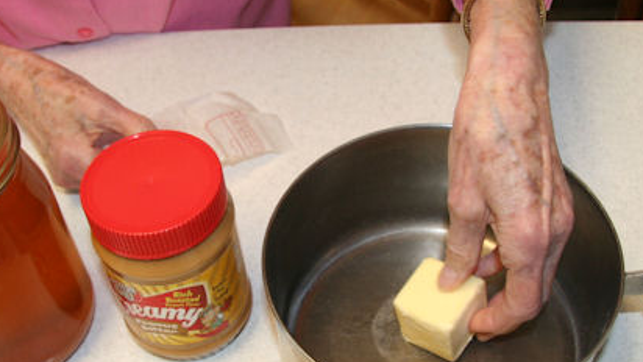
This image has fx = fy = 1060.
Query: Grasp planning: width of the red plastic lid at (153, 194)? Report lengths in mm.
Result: roughly 75 millimetres
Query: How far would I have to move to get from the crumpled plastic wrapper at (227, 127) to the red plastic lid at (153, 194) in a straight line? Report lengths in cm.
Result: roughly 20.0 centimetres
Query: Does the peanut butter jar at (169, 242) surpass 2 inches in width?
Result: yes
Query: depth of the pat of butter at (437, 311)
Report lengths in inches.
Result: roughly 23.1 inches
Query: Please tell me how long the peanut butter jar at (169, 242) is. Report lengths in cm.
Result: roughly 12.3 centimetres
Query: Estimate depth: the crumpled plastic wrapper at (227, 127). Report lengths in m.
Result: roughly 0.745 metres
